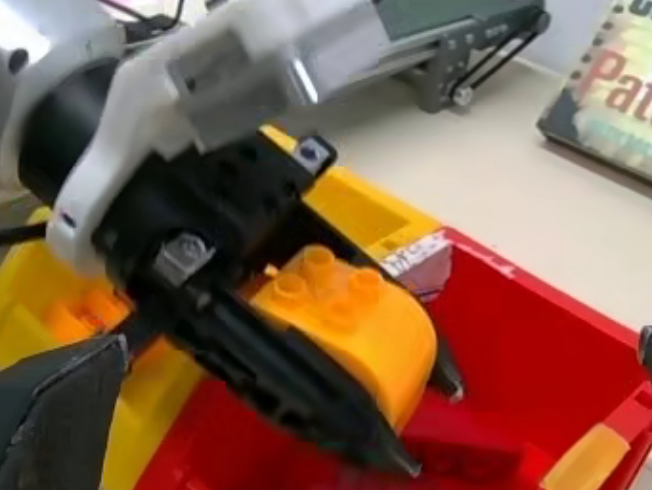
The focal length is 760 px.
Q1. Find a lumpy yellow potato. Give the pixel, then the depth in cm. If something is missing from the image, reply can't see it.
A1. can't see it

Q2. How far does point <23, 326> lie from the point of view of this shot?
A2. That's 30.1 cm.

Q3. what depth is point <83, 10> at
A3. Approximately 21.0 cm.

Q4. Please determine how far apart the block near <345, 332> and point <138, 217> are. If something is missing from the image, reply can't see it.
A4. 6.0 cm or so.

